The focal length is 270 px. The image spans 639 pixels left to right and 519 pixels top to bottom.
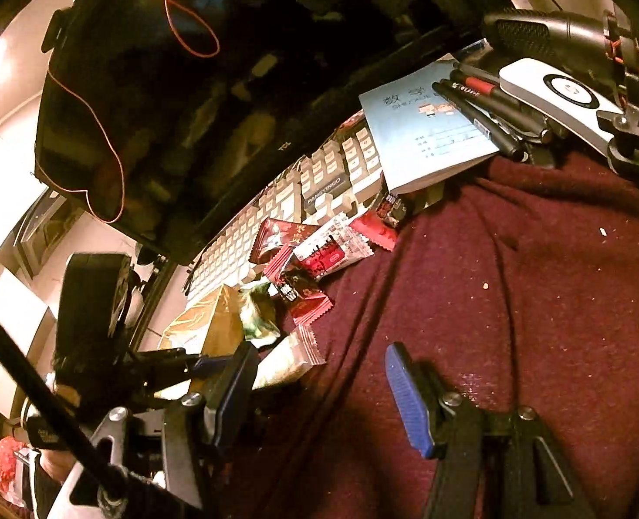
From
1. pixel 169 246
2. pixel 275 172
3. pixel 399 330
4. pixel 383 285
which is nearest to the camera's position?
pixel 399 330

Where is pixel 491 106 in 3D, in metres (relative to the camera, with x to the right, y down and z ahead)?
(0.119, -0.110, 0.138)

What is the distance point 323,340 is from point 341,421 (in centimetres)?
6.1

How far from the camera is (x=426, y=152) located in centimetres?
16.5

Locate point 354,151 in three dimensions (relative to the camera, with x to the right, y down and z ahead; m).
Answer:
(0.035, -0.108, 0.251)

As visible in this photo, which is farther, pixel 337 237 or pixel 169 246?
pixel 169 246

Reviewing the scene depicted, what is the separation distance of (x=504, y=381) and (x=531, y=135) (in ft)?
0.443

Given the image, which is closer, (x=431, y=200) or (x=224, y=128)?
(x=431, y=200)

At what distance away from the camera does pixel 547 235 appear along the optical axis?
0.314 feet

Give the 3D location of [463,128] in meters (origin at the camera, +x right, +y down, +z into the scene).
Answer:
(0.103, -0.097, 0.157)

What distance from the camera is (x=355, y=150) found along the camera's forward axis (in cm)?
25.1

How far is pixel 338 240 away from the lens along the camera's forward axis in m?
0.199

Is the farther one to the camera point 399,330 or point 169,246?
point 169,246

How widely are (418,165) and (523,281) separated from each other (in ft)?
0.332

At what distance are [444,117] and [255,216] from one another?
0.263 meters

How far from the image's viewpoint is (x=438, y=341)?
117mm

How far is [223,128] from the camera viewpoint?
0.982 feet

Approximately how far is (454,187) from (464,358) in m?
0.116

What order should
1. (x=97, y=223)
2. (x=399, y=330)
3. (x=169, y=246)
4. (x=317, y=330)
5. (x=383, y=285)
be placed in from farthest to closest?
(x=97, y=223) → (x=169, y=246) → (x=317, y=330) → (x=383, y=285) → (x=399, y=330)

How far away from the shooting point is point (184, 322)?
1.190 ft

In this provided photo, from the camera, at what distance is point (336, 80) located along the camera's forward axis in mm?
254

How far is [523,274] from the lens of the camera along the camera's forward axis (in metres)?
0.099

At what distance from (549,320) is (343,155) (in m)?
0.243
